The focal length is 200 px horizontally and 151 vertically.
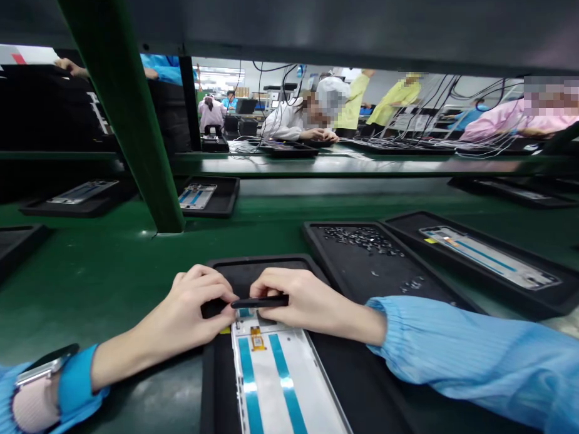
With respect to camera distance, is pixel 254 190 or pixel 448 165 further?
pixel 448 165

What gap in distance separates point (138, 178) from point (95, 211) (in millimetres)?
246

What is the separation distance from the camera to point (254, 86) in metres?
4.839

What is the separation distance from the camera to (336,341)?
214 millimetres

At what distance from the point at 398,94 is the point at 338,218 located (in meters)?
4.644

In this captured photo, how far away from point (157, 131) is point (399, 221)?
0.496 meters

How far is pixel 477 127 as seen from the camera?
1.909 m

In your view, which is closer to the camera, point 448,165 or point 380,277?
point 380,277

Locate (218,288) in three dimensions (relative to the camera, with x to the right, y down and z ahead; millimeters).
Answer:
(-74, 98, 193)

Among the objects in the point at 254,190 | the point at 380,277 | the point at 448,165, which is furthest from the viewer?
the point at 448,165

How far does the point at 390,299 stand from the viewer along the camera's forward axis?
226 millimetres

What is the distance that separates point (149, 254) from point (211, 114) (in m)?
4.010

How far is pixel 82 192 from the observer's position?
390mm

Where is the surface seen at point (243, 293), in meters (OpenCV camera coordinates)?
(-0.061, 0.131, 0.249)

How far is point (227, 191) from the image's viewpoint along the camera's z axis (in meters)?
0.505

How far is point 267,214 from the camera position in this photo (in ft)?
1.462

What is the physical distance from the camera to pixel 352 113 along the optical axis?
319.5 cm

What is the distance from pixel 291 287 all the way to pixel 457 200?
674mm

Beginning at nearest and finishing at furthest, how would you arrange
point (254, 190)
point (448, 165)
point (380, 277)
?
point (380, 277)
point (254, 190)
point (448, 165)

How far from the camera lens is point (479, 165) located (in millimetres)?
1481

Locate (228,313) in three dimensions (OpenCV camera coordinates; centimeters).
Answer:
(-6.3, 13.0, 19.3)

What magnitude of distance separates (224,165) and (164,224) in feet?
2.354
